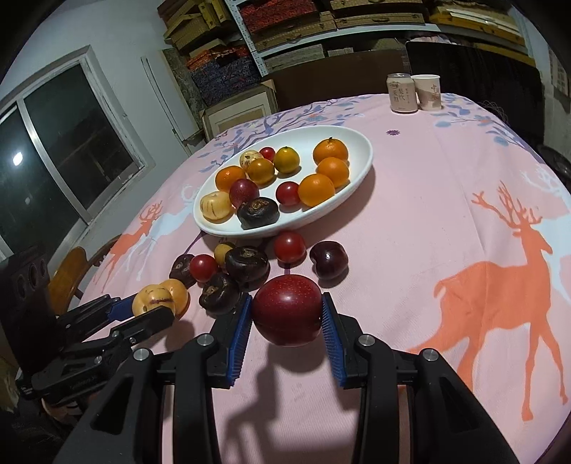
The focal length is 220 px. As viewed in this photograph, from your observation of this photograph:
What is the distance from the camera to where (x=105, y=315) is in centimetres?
14.0

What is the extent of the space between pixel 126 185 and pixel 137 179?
8.7 centimetres

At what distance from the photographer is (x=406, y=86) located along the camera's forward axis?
324mm

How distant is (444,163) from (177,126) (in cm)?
169.9

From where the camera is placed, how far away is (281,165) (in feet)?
0.960

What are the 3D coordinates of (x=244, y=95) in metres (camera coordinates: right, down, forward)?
(-0.292, -1.014, 1.244)

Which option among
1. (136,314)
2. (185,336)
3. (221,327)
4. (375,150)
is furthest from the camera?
(375,150)

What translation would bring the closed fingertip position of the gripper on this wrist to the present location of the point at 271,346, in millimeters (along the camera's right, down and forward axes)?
(-13, 42, 26)

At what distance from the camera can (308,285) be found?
114 mm

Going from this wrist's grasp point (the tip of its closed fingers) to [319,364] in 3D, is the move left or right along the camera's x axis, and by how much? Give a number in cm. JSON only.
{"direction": "right", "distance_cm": 2.1}

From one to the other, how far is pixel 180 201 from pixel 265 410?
39.0 cm

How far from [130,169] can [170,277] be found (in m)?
1.427

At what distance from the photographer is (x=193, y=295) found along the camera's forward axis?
22.0 centimetres

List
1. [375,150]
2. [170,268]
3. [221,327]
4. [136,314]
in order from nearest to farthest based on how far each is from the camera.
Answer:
[221,327], [136,314], [170,268], [375,150]

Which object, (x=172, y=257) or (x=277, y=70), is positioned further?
(x=277, y=70)

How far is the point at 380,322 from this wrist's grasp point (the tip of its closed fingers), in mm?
67

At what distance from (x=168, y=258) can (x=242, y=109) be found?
1392mm

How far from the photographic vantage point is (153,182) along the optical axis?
4.132ft

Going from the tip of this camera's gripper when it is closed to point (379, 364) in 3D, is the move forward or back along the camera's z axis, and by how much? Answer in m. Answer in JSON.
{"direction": "back", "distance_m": 0.067}

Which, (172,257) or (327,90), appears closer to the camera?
(172,257)

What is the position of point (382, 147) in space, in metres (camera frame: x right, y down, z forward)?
(0.148, -0.150, 0.296)

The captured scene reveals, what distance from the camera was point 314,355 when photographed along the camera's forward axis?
0.455 feet

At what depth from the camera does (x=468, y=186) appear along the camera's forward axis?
0.178 metres

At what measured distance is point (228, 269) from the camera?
19.2cm

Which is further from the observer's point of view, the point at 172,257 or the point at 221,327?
the point at 172,257

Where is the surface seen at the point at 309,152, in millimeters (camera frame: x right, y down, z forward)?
(36, -148, 335)

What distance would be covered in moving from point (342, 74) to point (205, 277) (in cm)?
135.7
